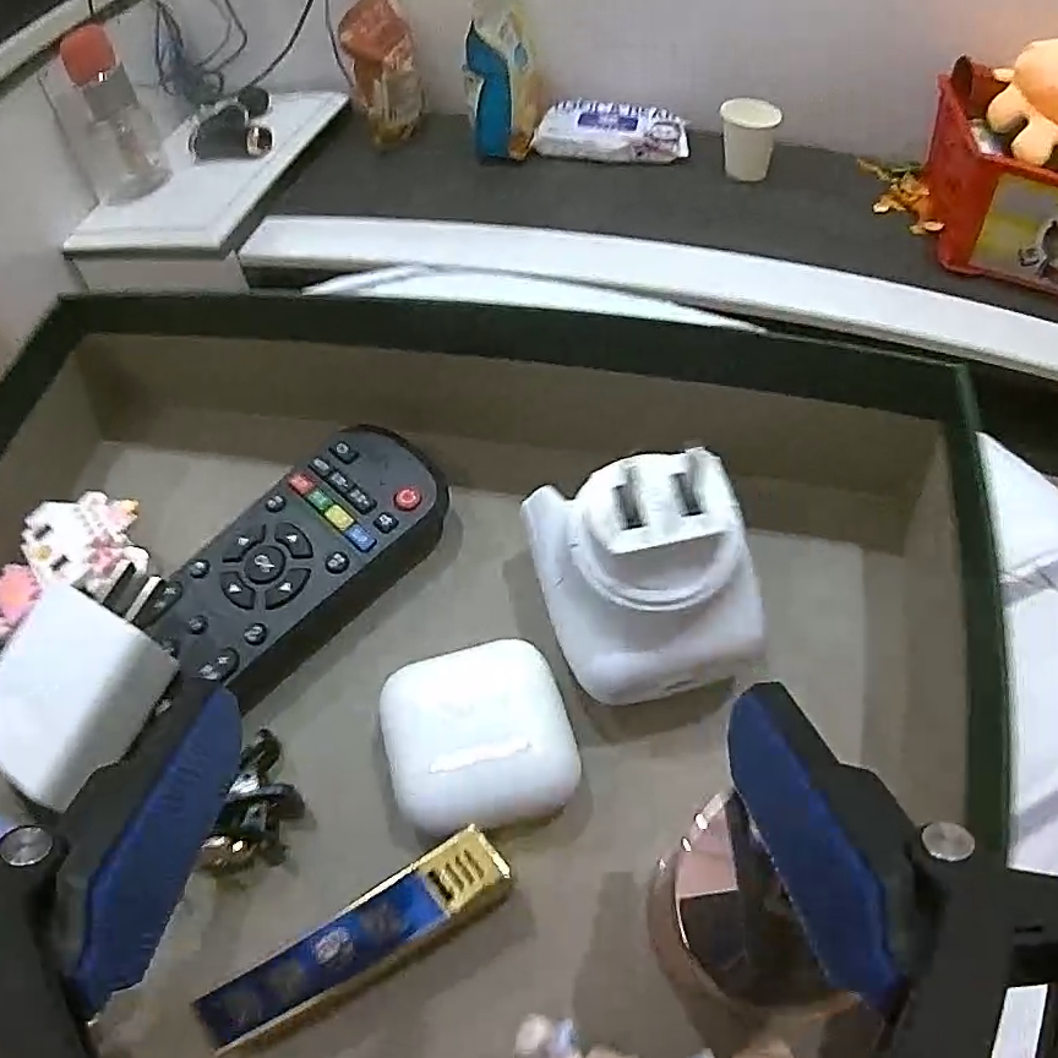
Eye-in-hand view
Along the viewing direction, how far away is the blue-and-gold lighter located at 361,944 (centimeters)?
13.8 cm
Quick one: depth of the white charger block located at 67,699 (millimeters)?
157 mm
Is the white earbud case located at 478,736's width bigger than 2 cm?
Yes
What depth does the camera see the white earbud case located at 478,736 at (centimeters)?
16.3 cm
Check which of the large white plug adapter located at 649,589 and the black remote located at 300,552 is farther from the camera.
The black remote
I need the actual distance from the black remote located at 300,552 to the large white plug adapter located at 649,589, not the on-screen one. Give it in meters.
0.096 m
